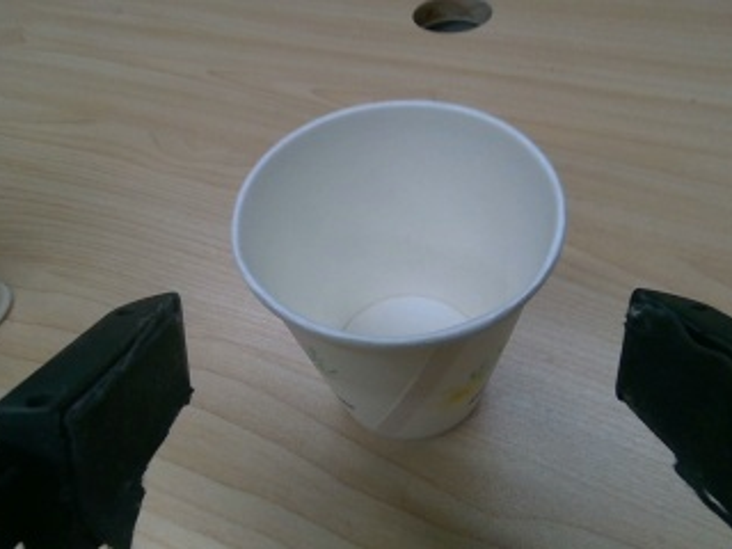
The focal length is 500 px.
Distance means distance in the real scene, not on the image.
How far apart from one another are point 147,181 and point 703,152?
0.26 meters

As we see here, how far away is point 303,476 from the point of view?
15.5 centimetres

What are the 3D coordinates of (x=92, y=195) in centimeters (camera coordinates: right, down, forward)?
(-13.8, -4.0, 24.9)

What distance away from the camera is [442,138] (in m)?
0.13

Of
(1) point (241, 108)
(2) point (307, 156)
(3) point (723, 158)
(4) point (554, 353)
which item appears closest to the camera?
(2) point (307, 156)

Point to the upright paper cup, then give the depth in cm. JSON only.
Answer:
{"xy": [401, 266], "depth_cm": 16.6}

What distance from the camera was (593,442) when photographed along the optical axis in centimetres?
15.2

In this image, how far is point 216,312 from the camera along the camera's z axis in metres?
0.20

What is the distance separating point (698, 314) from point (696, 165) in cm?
17.4

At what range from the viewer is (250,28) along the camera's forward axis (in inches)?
13.14

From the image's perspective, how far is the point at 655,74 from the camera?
25.6 cm

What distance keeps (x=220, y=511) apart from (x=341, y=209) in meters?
0.10

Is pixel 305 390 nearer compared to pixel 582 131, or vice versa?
pixel 305 390

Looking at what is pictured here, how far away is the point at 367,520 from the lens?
146 millimetres

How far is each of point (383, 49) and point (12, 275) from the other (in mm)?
232

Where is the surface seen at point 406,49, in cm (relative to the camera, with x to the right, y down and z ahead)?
(2.4, -13.5, 29.6)

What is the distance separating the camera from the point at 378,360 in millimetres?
96

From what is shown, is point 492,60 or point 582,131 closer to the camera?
point 582,131
